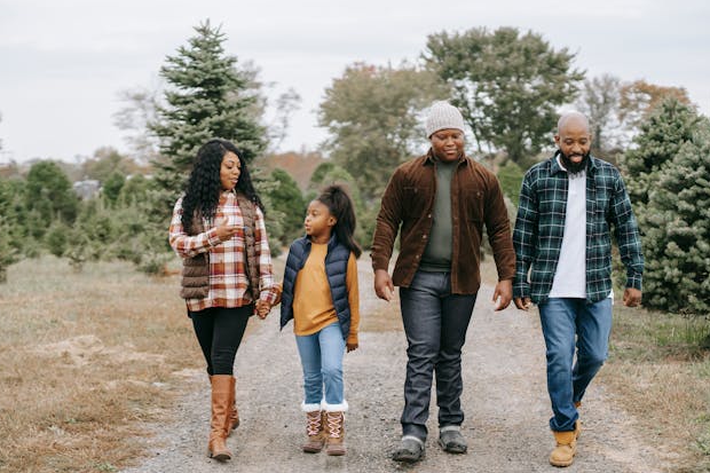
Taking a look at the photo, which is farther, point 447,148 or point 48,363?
point 48,363

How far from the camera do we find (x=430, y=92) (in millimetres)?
38911

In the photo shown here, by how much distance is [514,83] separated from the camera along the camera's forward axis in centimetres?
4599

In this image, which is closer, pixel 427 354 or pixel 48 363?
pixel 427 354

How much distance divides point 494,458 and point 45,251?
850 inches

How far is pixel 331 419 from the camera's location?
5.23 metres

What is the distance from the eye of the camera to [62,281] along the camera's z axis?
51.3 ft

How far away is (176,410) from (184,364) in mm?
1786

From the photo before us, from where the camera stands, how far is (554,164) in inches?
200

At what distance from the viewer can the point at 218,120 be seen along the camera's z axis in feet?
49.0

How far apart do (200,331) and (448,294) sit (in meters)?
1.70

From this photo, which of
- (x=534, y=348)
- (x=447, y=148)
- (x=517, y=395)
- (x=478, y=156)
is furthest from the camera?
(x=478, y=156)

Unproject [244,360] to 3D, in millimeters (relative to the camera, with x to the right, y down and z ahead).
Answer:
(-1240, 1387, 8757)

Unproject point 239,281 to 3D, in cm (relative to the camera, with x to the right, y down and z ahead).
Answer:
(-77, 30, 524)

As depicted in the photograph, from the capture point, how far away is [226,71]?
15222 mm

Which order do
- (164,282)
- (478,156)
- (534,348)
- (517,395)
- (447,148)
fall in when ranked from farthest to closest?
(478,156) → (164,282) → (534,348) → (517,395) → (447,148)

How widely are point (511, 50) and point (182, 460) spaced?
44298 millimetres

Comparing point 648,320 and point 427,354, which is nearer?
point 427,354

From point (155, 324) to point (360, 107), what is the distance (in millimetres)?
30108

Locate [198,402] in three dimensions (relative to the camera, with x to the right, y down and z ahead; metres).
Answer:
(-1.36, 1.44, 6.77)

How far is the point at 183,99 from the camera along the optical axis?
15.2m

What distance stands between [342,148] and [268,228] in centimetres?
2239

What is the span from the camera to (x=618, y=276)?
992cm
